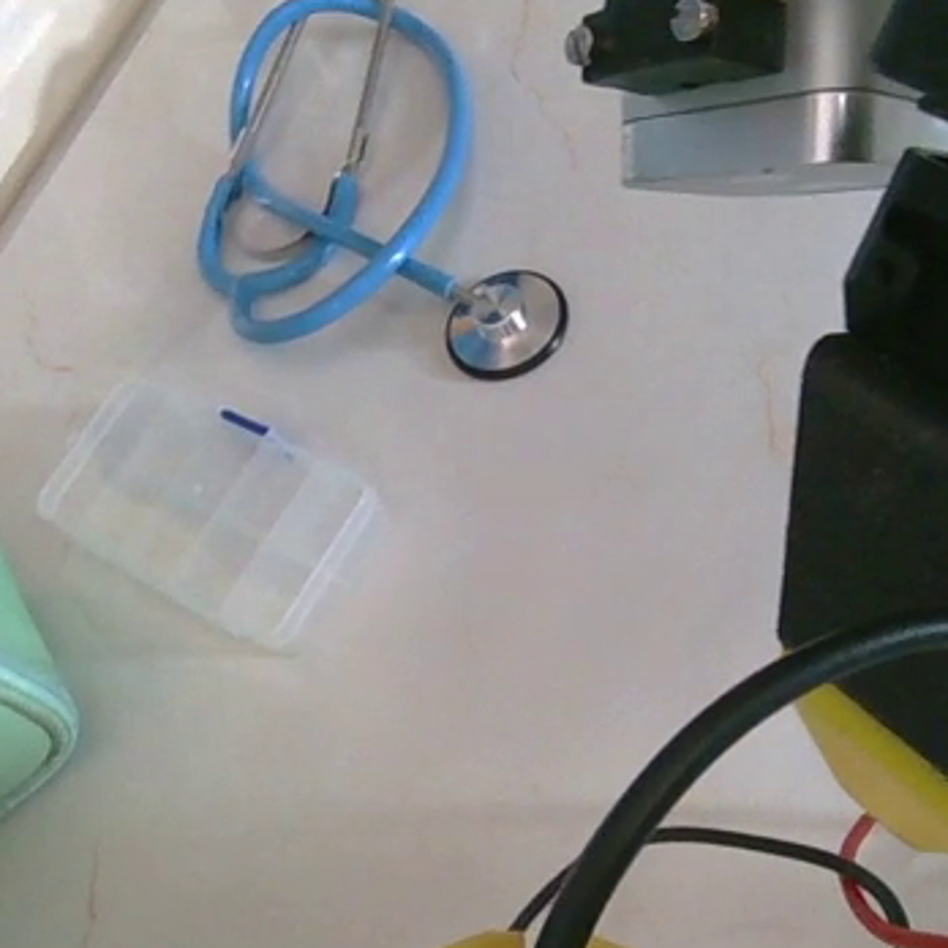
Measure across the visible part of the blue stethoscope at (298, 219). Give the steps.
Actual span ≈ 12.2 cm
Endpoints: (200, 264), (471, 142)
Apparent span = √((471 − 200)² + (264 − 142)²) = 297 px
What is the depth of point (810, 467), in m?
0.119
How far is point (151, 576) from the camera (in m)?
0.371
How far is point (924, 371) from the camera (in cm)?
11.2
